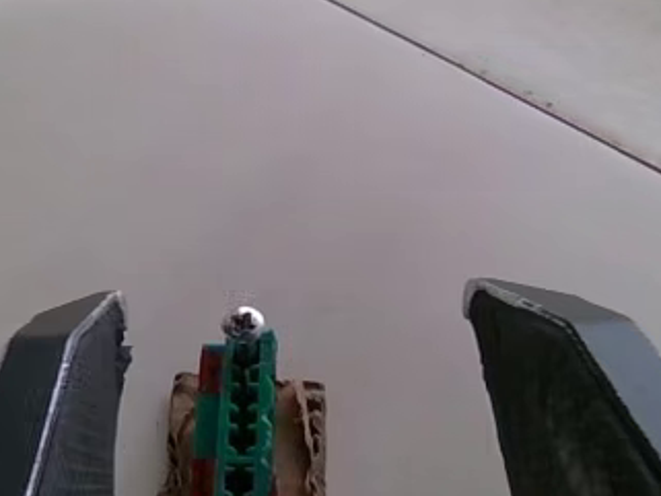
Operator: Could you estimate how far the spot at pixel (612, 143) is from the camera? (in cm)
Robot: 16.5 centimetres
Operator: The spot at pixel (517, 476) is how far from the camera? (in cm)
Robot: 9.5 centimetres
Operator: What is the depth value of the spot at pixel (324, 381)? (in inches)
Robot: 5.0 inches
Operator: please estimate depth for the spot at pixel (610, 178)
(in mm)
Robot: 160 millimetres
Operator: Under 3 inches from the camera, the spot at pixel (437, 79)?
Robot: no
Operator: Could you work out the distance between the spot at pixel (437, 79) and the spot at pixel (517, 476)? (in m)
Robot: 0.099 metres
